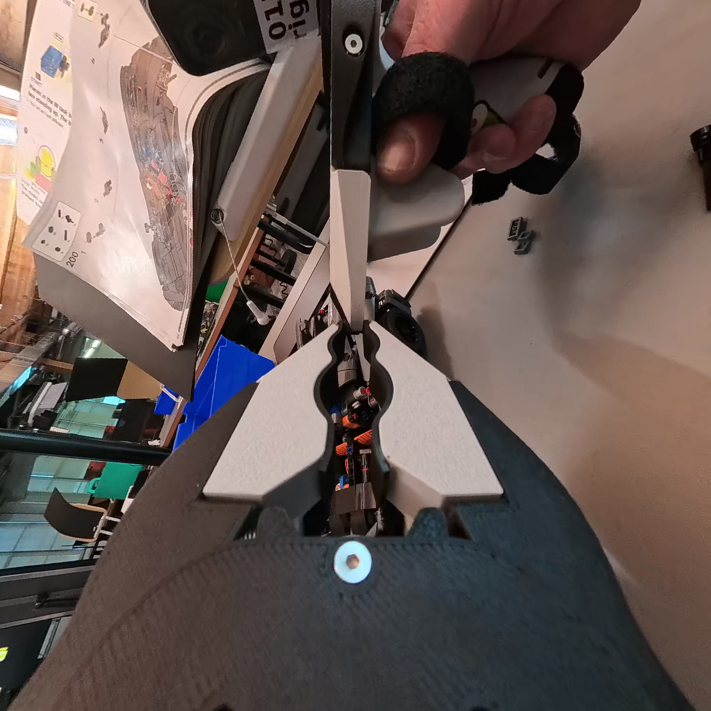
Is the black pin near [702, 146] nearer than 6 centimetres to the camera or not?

No

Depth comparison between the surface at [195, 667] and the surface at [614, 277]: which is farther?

The surface at [614, 277]

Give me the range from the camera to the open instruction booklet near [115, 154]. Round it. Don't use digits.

Twenty-six centimetres

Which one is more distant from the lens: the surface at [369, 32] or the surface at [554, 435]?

The surface at [554, 435]

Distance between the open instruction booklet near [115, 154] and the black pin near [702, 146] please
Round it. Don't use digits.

Forty centimetres

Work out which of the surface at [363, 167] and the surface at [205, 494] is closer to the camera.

The surface at [205, 494]

